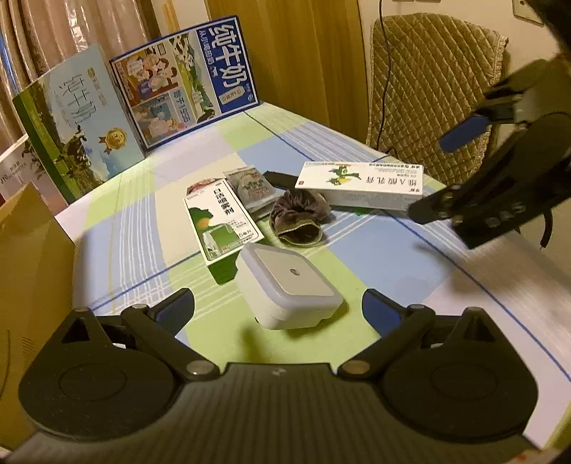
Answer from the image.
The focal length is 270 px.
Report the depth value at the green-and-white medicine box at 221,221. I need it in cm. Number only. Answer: 25
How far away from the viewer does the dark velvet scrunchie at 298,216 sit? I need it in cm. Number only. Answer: 23
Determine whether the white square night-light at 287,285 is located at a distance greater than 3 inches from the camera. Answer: Yes
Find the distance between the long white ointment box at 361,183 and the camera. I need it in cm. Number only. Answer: 24
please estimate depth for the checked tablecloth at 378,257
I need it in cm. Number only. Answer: 22
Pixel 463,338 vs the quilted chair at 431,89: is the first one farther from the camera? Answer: No
